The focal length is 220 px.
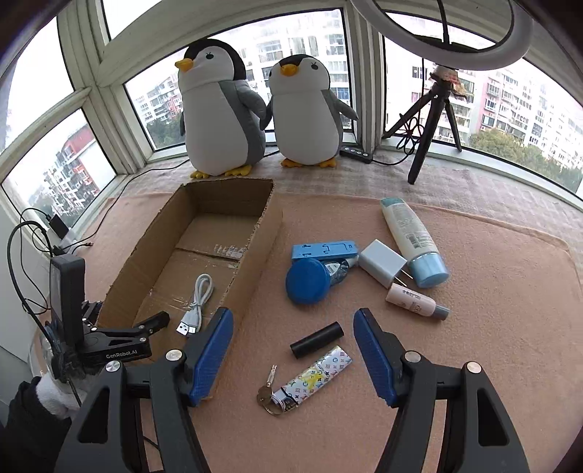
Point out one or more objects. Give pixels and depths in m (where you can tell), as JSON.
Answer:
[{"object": "blue flat holder", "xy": [324, 250], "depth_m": 0.260}, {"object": "open cardboard box", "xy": [262, 251], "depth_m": 0.253}, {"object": "white charger", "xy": [383, 262], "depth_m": 0.227}, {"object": "blue round lid", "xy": [308, 281], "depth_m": 0.228}, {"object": "blue-capped tube", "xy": [412, 240], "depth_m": 0.231}, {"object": "coiled white USB cable", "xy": [199, 300]}]

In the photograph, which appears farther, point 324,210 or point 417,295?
point 324,210

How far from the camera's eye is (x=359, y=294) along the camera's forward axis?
0.23m

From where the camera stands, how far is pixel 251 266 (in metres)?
0.23

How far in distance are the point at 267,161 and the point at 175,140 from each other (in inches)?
14.58

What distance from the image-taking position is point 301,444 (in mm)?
147

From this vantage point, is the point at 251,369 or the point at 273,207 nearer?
the point at 251,369

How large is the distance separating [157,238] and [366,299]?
288 millimetres

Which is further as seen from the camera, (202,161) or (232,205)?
(202,161)

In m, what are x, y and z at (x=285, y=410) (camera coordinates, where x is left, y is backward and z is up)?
(0.006, -0.165, -0.142)

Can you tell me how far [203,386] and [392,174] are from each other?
40.2 cm

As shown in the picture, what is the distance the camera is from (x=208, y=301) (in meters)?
0.25

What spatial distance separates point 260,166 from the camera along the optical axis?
43.5cm

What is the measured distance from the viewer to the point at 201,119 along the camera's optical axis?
343 millimetres

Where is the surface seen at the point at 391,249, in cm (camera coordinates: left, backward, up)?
(-11.1, -23.6, 0.3)

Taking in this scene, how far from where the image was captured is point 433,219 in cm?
27.7

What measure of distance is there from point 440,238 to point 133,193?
70.6 centimetres

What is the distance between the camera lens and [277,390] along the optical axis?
0.18 m
